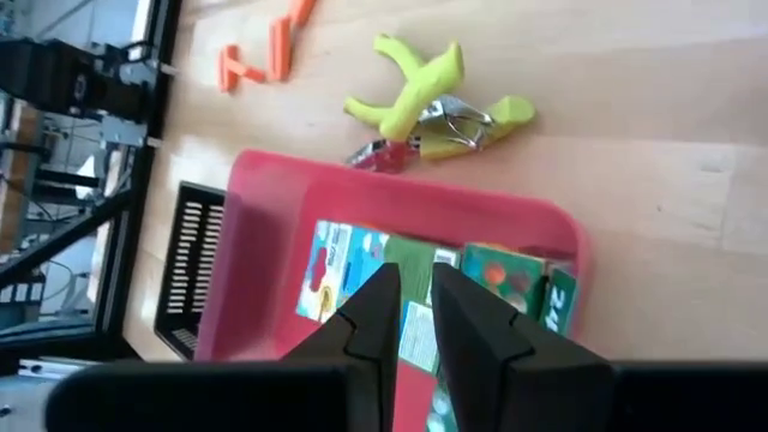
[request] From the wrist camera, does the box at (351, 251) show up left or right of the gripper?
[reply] left
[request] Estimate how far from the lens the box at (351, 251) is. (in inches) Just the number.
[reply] 10.5
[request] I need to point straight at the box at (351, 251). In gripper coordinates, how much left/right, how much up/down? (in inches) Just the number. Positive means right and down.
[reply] -1.3, 2.5
